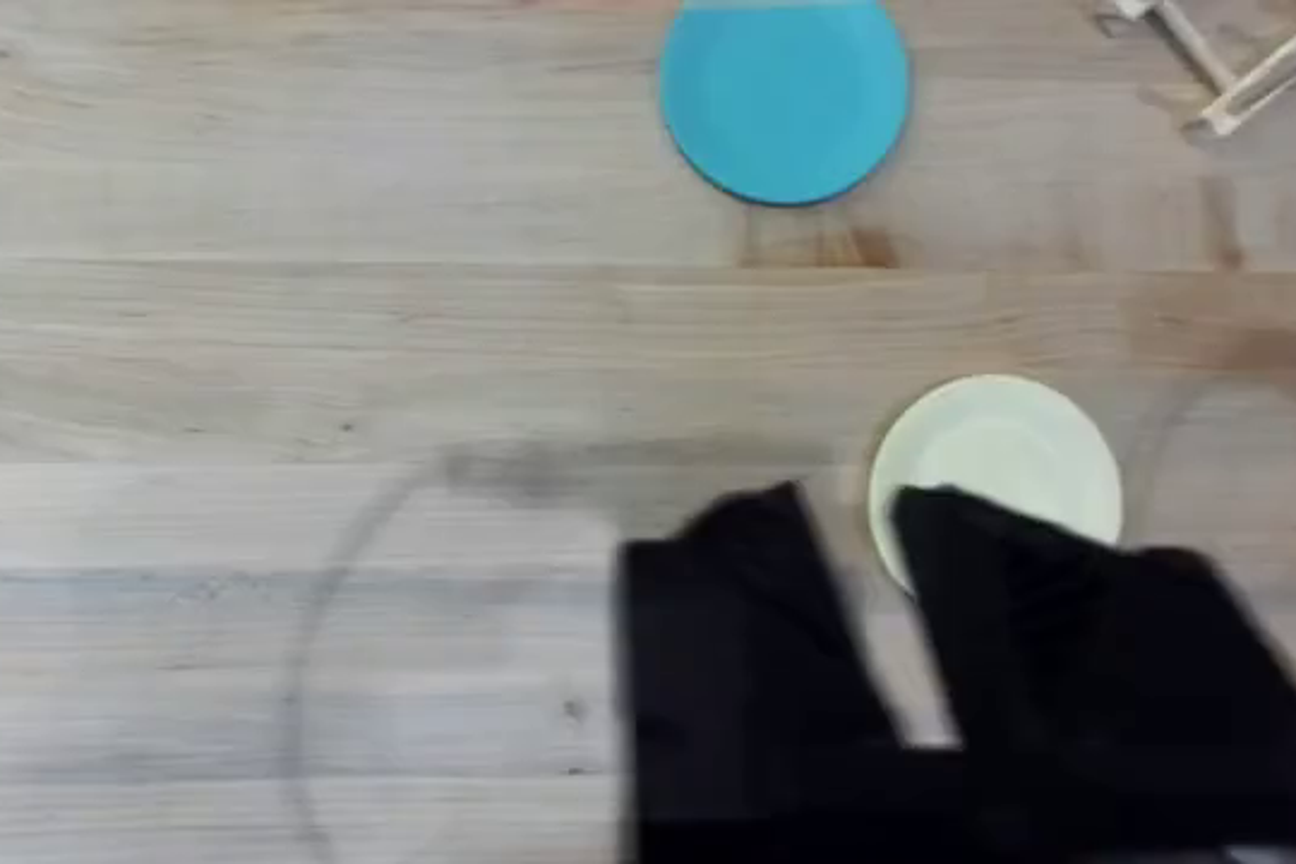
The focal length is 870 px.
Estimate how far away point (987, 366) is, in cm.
40.4
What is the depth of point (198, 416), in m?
0.390
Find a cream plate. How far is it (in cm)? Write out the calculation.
Position in the image: (997, 457)
Edge pixels: (867, 506), (1105, 442)
Span in pixels = sqrt((1105 - 867)^2 + (506 - 442)^2) = 246 px
Actual span ≈ 11.5 cm
Depth = focal length * actual span / span in pixels = 870 * 11.5 / 246 = 40.7 cm
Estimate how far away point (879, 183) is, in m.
0.407
